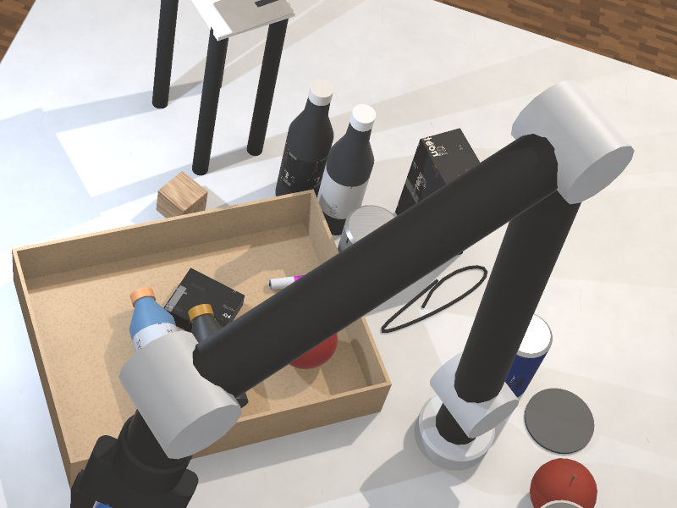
1. Guess how far the spot at pixel (x=294, y=180) is from the lens. No need to be exact.
Approx. 1.9 m
2. Could you work out the distance between the bottle @ (x=307, y=143) and the battery @ (x=283, y=282)? No need to be exact.
Approx. 0.2 m
3. depth of the box @ (x=200, y=294)
No need to be exact.
Approx. 1.9 m
4. Estimate how far from the lens the battery @ (x=283, y=282) is. No need to be exact.
Approx. 1.9 m
5. Estimate how far from the lens the spot at pixel (x=310, y=190) is. No need to be exact.
Approx. 1.9 m
